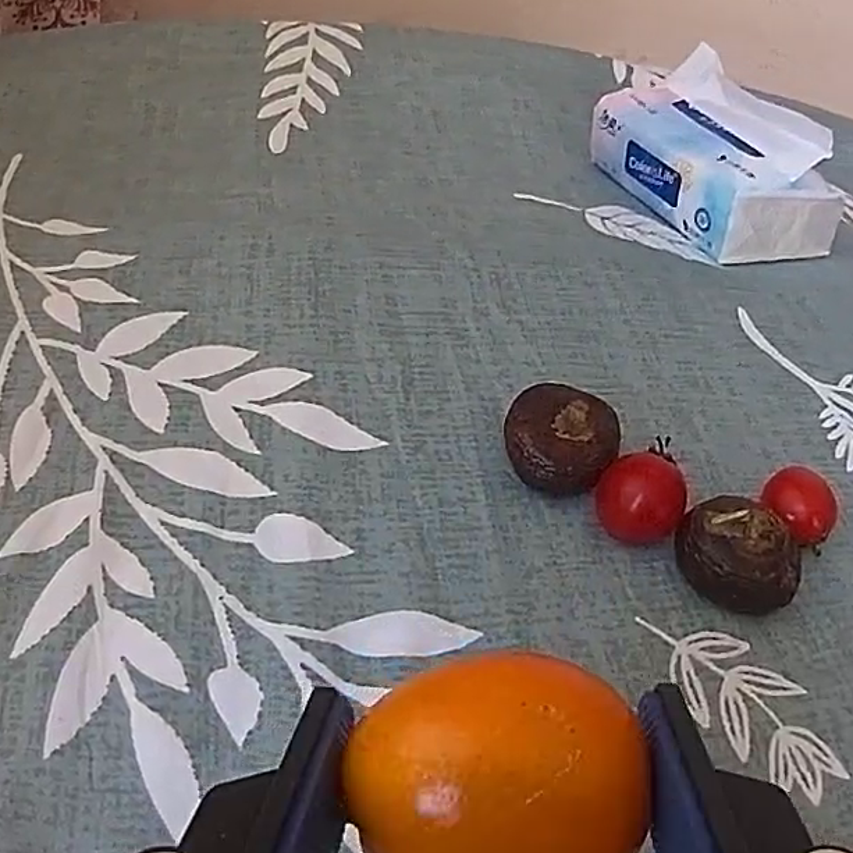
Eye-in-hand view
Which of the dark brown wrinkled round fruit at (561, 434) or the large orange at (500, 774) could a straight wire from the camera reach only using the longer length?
the dark brown wrinkled round fruit
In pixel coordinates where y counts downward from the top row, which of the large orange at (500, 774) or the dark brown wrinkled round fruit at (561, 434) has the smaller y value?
the dark brown wrinkled round fruit
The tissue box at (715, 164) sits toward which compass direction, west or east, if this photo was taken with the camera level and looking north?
east
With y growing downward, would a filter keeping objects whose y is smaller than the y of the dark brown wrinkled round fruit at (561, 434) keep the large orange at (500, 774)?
no
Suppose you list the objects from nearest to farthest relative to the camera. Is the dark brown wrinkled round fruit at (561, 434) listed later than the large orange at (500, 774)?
yes
